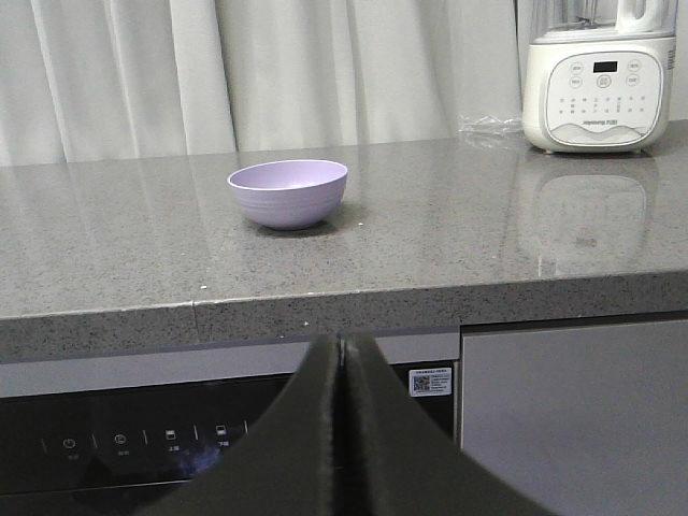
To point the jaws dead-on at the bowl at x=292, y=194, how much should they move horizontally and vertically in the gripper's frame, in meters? 0.046 m left / 0.077 m down.
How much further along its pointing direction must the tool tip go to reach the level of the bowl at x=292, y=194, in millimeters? 421 mm.
